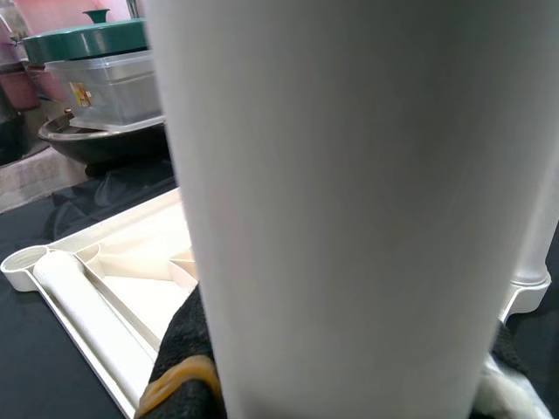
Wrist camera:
[request] What's the camera depth reading for the smooth white leg seen at <350, 210>? In centimetres, please. Just the number.
[reply] 4.7
[request] Compare the depth of the surface at <328, 386> and the surface at <461, 77>; which is closer to the camera?
[reply] surface at <461, 77>
[request] What's the distance to the surface at <389, 346> from the camera position? In centimetres, please. Just the number.
[reply] 5.5
[request] does the camera sit more than 8.8 cm from the surface at <227, 56>
Return a boolean.
[reply] false
[request] What is the Euclidean distance between the smooth white leg seen at <350, 210> and the surface at <376, 195>? In centimetres, please. Just the number.
[reply] 0.4
[request] Looking at this photo, what's the depth of the surface at <306, 387>? In centimetres, please. Just the number.
[reply] 6.1
[request] What is the direct line distance between the surface at <306, 387> and the surface at <328, 386>? In centimetres, please. Just the number.
[reply] 0.4
